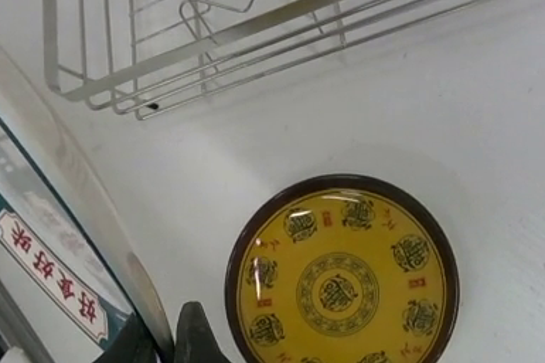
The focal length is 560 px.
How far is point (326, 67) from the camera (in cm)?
40.5
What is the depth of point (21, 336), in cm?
50.6
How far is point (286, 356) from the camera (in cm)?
37.2
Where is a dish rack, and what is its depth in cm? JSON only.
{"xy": [180, 0], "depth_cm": 47.1}
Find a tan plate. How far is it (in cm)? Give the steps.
Location: (344, 280)
Endpoints: (225, 292), (457, 292)
Size in pixels = 457 - 225 = 232 px
True size ~ 14.8 cm
Distance from the camera = focal length * true size / size in pixels = 560 * 14.8 / 232 = 35.7 cm
